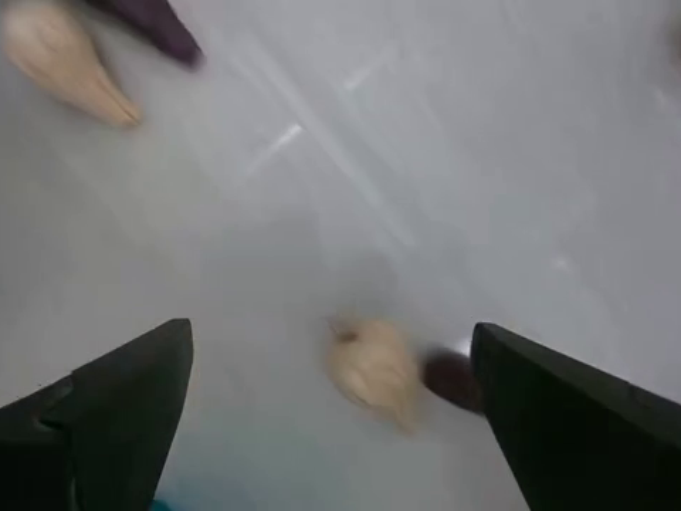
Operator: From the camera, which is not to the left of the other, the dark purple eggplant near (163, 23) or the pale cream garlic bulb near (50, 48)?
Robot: the dark purple eggplant
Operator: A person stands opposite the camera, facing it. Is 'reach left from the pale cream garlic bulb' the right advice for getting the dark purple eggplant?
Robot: yes
